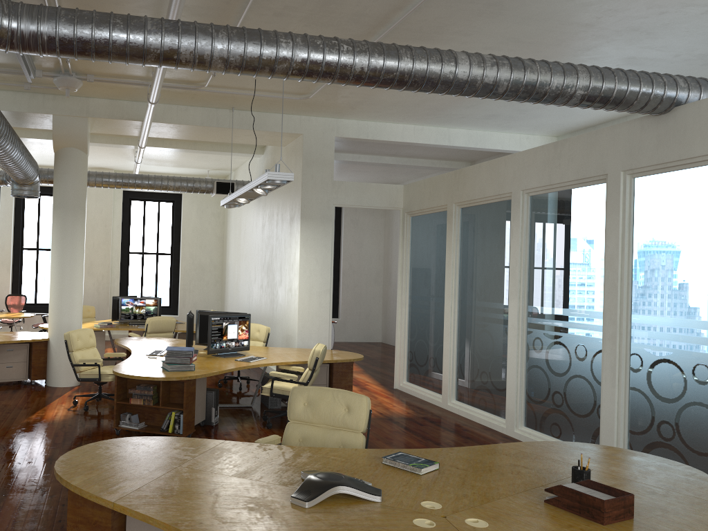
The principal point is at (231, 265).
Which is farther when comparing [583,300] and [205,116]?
[205,116]

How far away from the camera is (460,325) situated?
860cm

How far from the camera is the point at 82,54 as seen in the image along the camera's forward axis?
4.42 meters

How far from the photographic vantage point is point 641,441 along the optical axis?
5.63 m

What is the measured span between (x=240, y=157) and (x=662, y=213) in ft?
30.2

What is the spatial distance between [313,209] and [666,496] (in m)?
7.12

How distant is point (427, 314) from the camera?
9513 millimetres

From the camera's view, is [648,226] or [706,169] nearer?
[706,169]

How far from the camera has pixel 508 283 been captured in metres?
7.60

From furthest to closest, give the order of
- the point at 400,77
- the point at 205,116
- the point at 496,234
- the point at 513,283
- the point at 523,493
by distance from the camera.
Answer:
the point at 205,116 → the point at 496,234 → the point at 513,283 → the point at 400,77 → the point at 523,493

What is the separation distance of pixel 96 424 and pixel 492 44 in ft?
20.4

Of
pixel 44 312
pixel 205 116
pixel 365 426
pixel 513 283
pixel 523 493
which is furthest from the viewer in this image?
pixel 44 312

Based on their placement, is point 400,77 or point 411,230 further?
point 411,230

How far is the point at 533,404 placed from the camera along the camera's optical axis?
7.08 meters

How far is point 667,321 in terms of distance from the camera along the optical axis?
5.42 m

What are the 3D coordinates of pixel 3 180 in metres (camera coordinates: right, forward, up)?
(-4.57, 12.31, 1.71)

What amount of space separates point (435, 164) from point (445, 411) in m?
6.46

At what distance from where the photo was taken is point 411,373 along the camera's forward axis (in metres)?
9.96

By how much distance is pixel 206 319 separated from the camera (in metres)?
8.81

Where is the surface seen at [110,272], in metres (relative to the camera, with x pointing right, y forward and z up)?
(-3.17, 16.13, -0.17)

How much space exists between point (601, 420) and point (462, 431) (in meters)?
1.77

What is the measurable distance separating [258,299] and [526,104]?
606 cm

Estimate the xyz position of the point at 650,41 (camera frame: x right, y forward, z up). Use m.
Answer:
(4.43, 6.47, 2.37)
